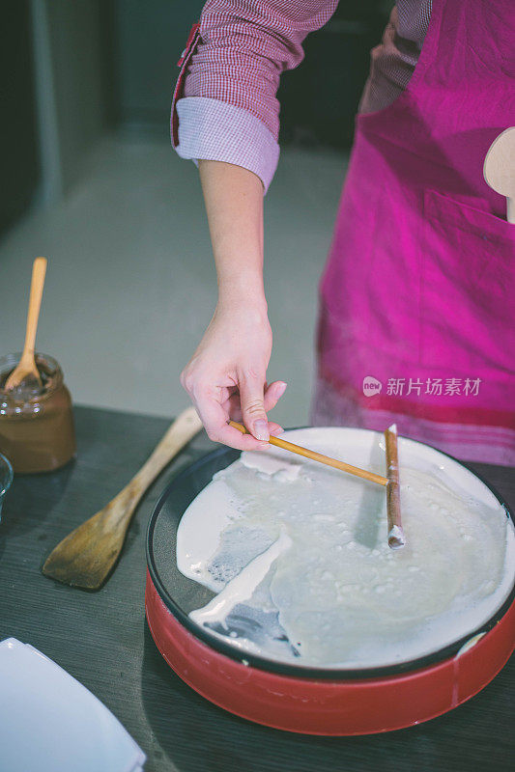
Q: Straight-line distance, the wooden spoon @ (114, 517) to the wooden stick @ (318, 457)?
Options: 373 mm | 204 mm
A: 204 mm
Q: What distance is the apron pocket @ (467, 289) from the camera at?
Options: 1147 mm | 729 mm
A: 1147 mm
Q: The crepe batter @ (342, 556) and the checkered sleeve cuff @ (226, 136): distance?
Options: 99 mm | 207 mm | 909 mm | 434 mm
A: 434 mm
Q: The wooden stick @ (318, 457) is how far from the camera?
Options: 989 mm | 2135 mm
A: 989 mm
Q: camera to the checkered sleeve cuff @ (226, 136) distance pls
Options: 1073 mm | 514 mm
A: 1073 mm
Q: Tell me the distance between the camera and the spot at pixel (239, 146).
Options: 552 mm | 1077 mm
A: 1077 mm
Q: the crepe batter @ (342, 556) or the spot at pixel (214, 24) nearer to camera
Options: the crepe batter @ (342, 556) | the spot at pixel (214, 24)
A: the crepe batter @ (342, 556)
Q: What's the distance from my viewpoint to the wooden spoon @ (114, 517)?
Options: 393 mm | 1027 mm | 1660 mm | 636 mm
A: 1027 mm
